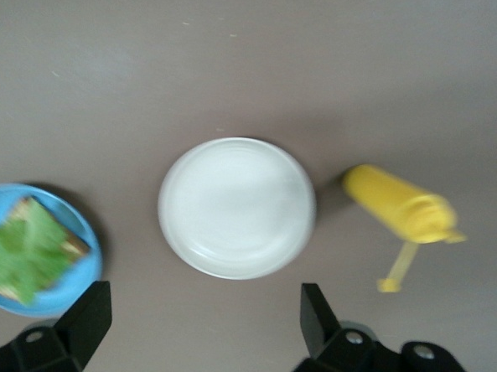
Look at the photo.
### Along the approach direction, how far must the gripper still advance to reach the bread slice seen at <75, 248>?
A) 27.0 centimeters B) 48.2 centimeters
A

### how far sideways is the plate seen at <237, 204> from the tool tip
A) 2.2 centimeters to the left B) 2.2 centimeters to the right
B

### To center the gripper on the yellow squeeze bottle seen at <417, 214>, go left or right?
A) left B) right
B

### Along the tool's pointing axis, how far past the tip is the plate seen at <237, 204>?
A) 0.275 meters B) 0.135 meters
A

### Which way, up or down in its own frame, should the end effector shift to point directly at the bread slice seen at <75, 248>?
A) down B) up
A

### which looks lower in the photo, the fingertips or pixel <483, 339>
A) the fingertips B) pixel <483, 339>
B

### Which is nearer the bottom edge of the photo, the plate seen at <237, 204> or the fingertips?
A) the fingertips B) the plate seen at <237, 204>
A

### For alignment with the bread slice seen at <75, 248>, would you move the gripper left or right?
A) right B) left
B

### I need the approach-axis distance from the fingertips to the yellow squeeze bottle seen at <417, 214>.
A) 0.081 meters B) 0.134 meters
B

